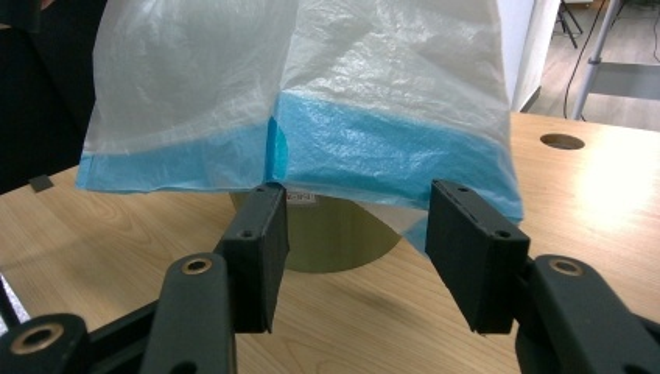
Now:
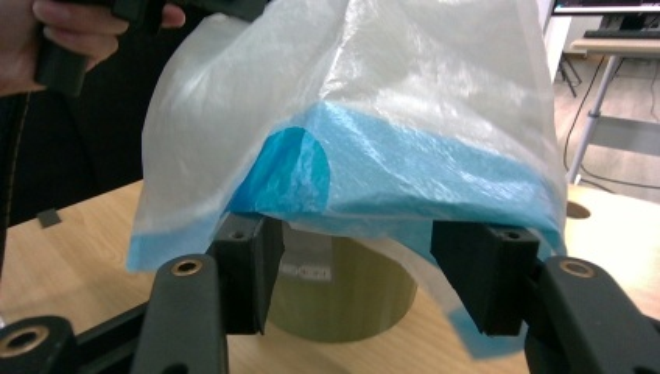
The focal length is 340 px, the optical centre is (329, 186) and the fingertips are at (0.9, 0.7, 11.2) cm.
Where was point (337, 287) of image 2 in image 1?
[322, 211]
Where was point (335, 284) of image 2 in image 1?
[320, 208]
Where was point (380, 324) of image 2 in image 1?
[371, 254]
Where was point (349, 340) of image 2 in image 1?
[341, 270]
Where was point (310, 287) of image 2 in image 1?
[297, 214]
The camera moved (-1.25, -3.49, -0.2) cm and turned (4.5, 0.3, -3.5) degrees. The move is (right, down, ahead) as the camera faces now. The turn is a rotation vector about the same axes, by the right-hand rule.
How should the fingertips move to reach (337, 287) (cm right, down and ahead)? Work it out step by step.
In image 1: (322, 211)
Lens distortion: small
Without the rotation = (322, 211) rotated by (-4.5, -0.3, 3.5) degrees = (318, 238)
Disparity in y = 238 - 287 = -49 px
Pixels from centre = 238 - 186 = 52 px
Depth = (focal length * move down - pixels from centre * move ahead) / disparity = (340 * (-3.49) - 52 * (-0.2)) / (-49) = (-1186.6 - (-10.4)) / (-49) = -1176.2 / (-49) = 24.0 cm
Right of the camera = (x - centre x) * depth / focal length = (337 - 329) * 24.0 / 340 = 0.6 cm
Down from the camera = (y - centre y) * depth / focal length = (287 - 186) * 24.0 / 340 = 7.1 cm
Offset = (right, down, depth) - fingertips = (0.6, 7.1, 24.0) - (0.9, 0.7, 11.2) = (-0.3, 6.4, 12.8) cm
Between the fingers? no
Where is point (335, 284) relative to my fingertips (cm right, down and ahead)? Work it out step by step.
In image 1: (320, 208)
Lens distortion: small
Without the rotation = (320, 208) rotated by (-4.5, -0.3, 3.5) degrees = (316, 234)
Disparity in y = 234 - 284 = -50 px
Pixels from centre = 234 - 186 = 48 px
Depth = (focal length * move down - pixels from centre * move ahead) / disparity = (340 * (-3.49) - 48 * (-0.2)) / (-50) = (-1186.6 - (-9.6)) / (-50) = -1177 / (-50) = 23.5 cm
Right of the camera = (x - centre x) * depth / focal length = (335 - 329) * 23.5 / 340 = 0.4 cm
Down from the camera = (y - centre y) * depth / focal length = (284 - 186) * 23.5 / 340 = 6.8 cm
Offset = (right, down, depth) - fingertips = (0.4, 6.8, 23.5) - (0.9, 0.7, 11.2) = (-0.5, 6.1, 12.3) cm
Between the fingers? no
